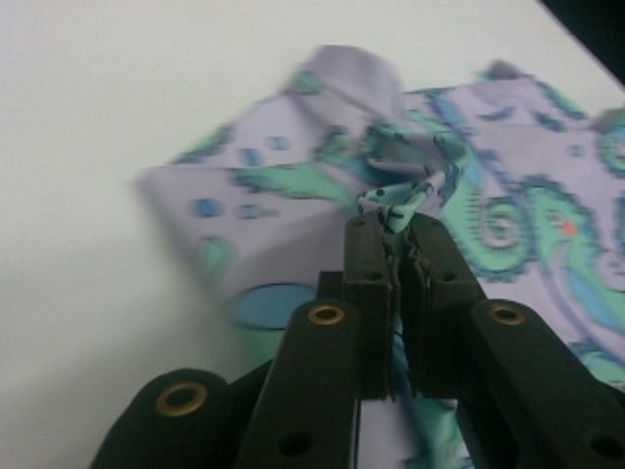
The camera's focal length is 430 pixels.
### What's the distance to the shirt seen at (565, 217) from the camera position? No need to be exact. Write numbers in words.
nineteen centimetres

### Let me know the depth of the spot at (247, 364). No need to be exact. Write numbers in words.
twelve centimetres

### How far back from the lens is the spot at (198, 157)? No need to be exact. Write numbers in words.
seventeen centimetres

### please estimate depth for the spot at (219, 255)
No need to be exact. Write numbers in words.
fourteen centimetres

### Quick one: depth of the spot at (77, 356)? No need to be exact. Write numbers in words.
twelve centimetres

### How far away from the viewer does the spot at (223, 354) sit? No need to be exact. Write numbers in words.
thirteen centimetres

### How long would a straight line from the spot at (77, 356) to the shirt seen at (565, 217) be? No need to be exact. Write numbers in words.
twenty centimetres

